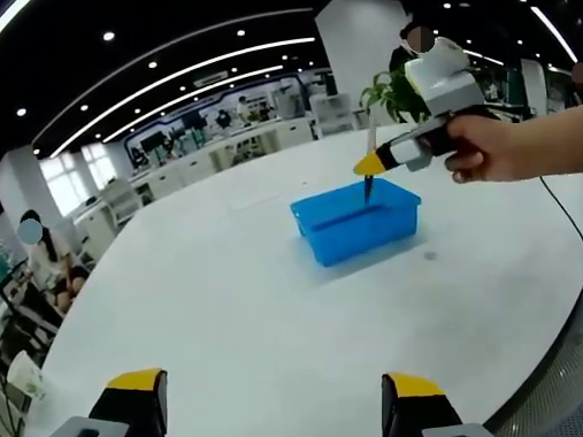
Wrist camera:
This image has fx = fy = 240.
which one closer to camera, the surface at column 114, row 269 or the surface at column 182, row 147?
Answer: surface at column 114, row 269
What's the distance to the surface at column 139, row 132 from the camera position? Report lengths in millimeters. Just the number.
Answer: 4571
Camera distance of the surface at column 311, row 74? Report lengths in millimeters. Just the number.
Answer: 4990
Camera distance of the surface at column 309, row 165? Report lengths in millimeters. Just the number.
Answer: 760
